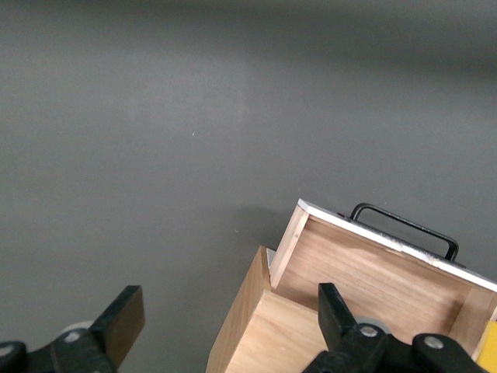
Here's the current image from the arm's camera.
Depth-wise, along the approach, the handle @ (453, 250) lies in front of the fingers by 28.2 centimetres.
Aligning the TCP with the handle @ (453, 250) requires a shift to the right.
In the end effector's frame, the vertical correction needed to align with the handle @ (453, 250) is 5.4 centimetres down.
